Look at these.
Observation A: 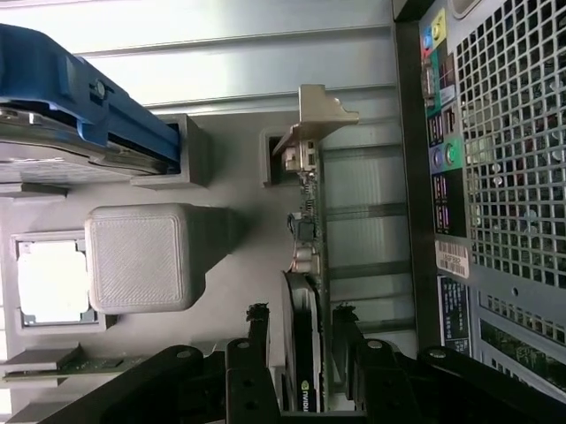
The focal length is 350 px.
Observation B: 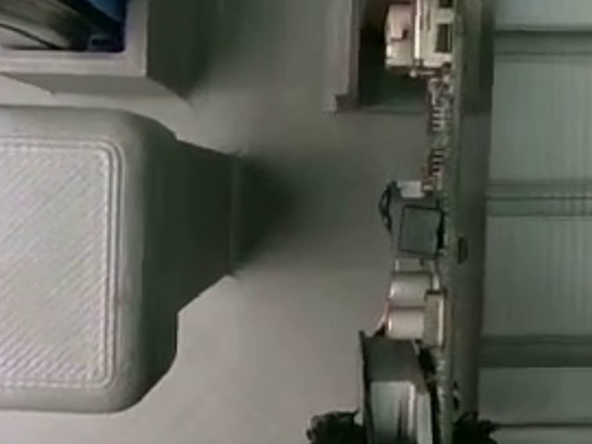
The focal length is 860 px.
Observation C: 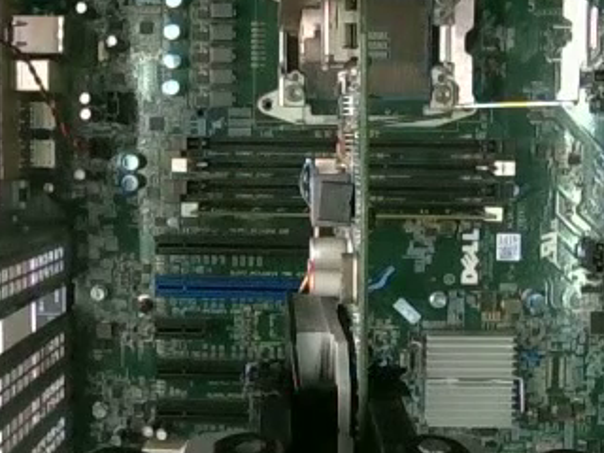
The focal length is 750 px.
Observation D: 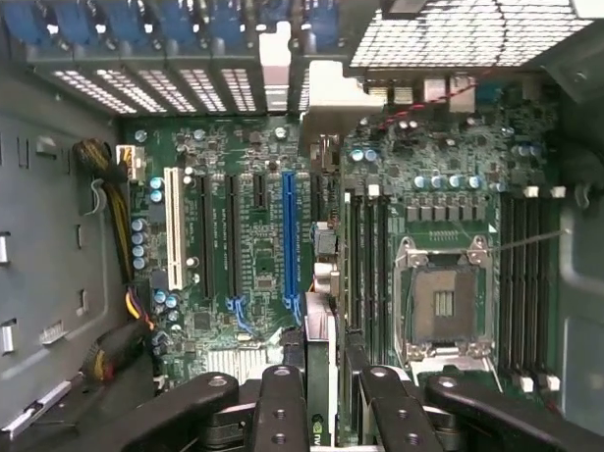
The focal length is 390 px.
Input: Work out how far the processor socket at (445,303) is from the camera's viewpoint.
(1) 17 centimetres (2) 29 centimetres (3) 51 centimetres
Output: 2
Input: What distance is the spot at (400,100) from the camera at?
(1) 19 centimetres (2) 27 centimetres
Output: 2
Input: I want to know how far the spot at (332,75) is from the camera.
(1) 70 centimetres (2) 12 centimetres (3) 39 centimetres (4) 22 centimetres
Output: 2
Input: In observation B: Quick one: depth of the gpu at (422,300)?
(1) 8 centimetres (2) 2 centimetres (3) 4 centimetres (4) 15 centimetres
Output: 4
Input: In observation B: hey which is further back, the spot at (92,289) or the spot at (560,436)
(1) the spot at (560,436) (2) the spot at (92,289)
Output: 1
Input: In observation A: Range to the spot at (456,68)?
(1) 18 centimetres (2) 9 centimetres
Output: 1
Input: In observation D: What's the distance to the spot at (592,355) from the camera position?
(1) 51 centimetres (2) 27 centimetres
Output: 2
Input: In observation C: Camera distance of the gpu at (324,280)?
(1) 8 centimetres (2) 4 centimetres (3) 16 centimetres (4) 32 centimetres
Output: 3
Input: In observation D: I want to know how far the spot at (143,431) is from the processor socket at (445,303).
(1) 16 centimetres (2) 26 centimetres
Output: 2
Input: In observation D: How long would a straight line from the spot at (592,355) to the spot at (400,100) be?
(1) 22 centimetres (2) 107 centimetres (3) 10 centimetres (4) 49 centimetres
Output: 1
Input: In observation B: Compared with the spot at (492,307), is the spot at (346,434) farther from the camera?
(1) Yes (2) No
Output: 2
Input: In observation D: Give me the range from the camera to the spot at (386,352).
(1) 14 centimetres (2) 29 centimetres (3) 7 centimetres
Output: 2
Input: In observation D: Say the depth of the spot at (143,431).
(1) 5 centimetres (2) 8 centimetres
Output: 2
